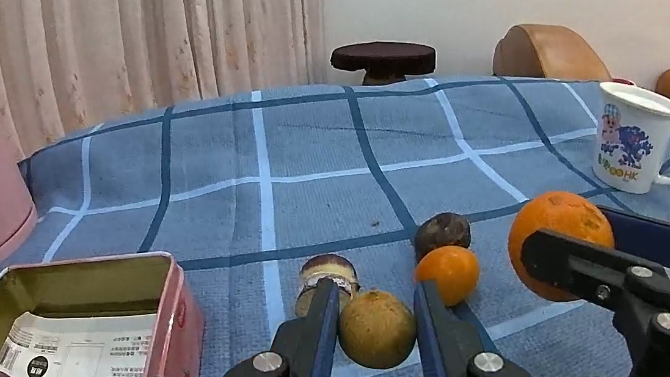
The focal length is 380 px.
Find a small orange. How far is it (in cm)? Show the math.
Position in the image: (452, 264)
Edges: (427, 254), (473, 290)
Apparent size = sqrt((473 - 427)^2 + (290 - 254)^2) = 58 px
Actual size ≈ 3.4 cm
Depth = focal length * actual size / apparent size = 380 * 3.4 / 58 = 22.3 cm
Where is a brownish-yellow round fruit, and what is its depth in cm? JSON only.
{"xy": [377, 328], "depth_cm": 10.6}
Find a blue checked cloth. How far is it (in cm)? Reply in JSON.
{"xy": [248, 184], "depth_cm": 33.0}
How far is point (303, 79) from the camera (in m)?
2.308
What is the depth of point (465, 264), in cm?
20.6
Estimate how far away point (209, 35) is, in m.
1.388
